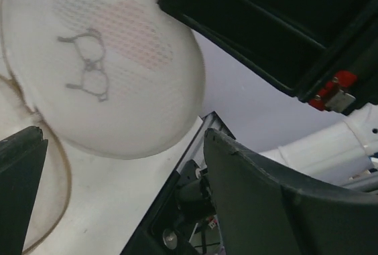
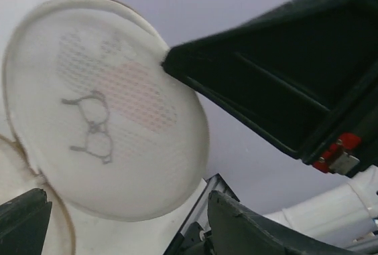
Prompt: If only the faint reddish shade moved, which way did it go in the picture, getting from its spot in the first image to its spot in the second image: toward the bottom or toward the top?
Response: toward the bottom

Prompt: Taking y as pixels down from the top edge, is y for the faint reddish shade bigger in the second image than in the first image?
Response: yes

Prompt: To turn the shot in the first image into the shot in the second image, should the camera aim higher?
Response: yes

